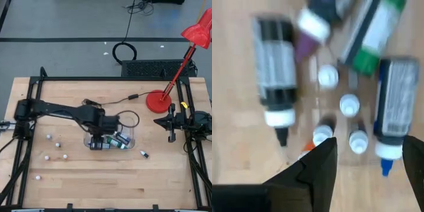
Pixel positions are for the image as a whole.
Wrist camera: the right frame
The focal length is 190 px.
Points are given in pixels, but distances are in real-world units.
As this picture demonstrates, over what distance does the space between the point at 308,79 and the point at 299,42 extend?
0.135 feet

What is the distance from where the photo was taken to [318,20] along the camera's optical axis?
15.6 cm

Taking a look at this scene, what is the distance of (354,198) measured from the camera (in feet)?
0.731

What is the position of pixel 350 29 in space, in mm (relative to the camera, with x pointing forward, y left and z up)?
(168, -29, 68)

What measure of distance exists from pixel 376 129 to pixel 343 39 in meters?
0.094

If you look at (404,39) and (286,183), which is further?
(404,39)

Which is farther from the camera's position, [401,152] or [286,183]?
[401,152]

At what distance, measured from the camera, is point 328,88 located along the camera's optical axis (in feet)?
0.657

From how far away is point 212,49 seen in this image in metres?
0.215

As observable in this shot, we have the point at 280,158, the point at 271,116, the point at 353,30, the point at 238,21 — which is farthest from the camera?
the point at 280,158

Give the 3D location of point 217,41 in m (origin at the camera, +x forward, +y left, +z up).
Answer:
(0.212, 0.100, 0.065)

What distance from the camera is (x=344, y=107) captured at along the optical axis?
0.175m

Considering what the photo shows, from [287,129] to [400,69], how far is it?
0.394ft

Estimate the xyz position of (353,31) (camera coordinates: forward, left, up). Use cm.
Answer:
(16.1, -3.0, 6.4)

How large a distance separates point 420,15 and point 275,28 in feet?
0.443

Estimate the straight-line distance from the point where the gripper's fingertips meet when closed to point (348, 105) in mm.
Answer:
71

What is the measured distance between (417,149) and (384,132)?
9.3 centimetres

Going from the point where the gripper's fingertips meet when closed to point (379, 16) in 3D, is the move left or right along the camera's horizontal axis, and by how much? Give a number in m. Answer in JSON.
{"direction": "right", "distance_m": 0.021}

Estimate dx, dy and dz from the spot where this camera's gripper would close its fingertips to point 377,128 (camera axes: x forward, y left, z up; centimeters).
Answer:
(6.8, -2.8, -0.1)

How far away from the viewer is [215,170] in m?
0.245

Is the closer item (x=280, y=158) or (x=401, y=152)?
(x=401, y=152)

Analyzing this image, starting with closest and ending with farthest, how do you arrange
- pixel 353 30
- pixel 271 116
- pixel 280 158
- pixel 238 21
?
pixel 353 30 < pixel 271 116 < pixel 238 21 < pixel 280 158

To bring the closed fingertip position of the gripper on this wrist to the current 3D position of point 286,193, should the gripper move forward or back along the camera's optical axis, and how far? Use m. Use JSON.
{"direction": "back", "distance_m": 0.061}

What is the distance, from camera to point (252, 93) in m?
0.217

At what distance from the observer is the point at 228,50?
0.696ft

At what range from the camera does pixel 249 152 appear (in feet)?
0.764

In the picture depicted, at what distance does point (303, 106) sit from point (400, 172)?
5.27 inches
